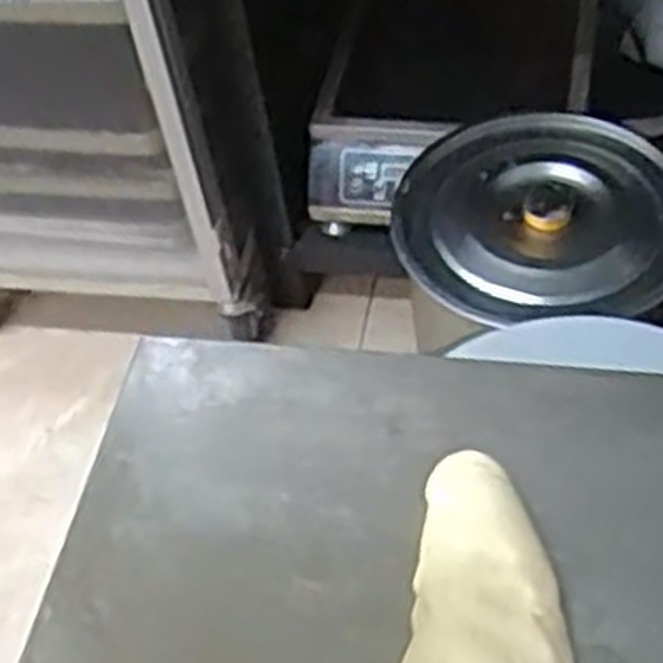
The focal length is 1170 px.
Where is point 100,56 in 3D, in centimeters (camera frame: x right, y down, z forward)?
(-25.3, -30.4, 132.2)

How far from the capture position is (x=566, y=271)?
1.178m

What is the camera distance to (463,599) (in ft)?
1.391

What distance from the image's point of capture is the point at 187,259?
1524 millimetres

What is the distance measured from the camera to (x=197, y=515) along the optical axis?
0.501 metres

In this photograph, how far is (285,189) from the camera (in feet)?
5.169

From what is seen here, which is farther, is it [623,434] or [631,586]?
[623,434]

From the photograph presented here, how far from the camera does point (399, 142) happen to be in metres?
1.489

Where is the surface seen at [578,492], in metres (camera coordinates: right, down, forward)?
(0.103, 0.067, 0.478)

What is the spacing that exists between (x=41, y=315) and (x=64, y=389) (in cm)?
14.9

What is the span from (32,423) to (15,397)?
5.4 cm

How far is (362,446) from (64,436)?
1136 mm

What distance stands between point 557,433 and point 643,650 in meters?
0.106

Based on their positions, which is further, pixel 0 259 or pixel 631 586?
pixel 0 259

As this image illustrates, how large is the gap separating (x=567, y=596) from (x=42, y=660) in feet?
0.661

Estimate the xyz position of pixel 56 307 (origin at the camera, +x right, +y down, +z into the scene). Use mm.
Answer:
(-396, -35, 1744)

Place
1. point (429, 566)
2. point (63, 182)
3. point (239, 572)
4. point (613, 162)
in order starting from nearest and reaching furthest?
1. point (429, 566)
2. point (239, 572)
3. point (613, 162)
4. point (63, 182)

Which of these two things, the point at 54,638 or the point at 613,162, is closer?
the point at 54,638

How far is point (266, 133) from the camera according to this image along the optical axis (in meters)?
1.534

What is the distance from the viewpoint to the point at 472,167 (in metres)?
1.291

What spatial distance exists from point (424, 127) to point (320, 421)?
1008 mm

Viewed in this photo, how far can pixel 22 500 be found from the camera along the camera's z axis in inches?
59.36

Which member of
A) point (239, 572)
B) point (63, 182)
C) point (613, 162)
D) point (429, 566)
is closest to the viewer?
point (429, 566)
